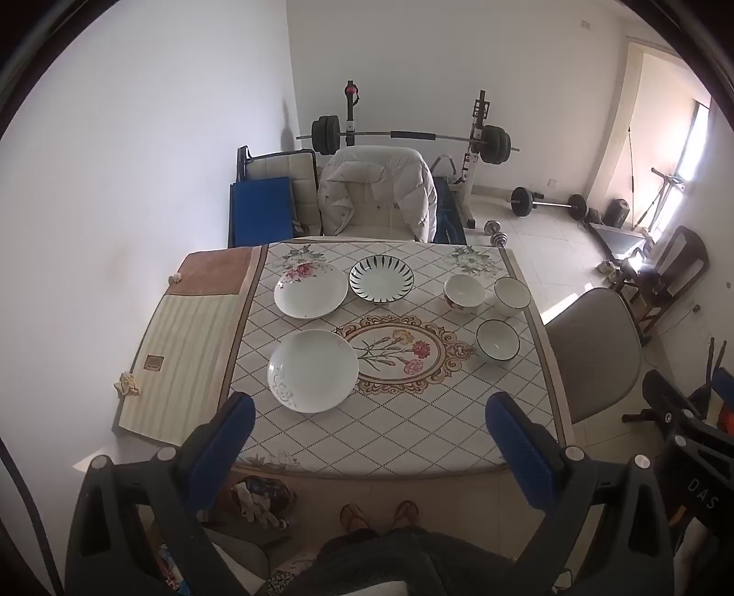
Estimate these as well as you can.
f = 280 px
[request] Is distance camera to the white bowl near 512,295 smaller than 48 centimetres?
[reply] nope
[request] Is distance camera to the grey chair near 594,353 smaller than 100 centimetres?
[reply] yep
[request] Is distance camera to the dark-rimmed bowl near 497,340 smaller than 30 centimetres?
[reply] nope
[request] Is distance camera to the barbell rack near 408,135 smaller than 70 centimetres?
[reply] nope
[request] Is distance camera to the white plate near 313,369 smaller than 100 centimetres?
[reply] yep
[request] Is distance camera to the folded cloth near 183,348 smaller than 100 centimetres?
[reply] yep
